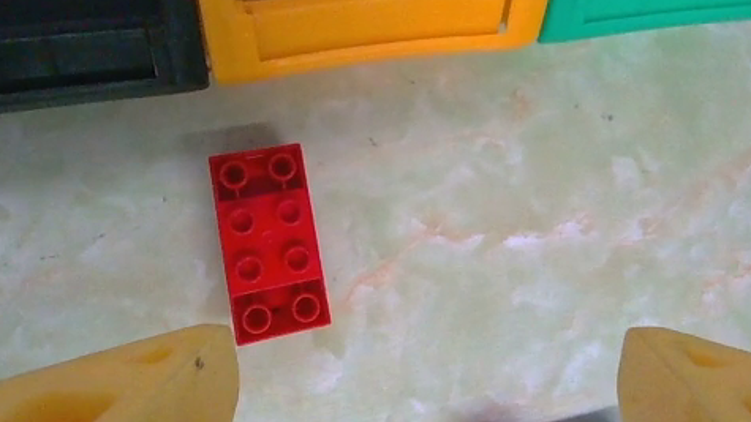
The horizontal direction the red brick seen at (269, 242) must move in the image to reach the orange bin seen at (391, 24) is right.
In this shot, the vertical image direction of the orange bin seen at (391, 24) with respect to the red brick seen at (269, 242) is up.
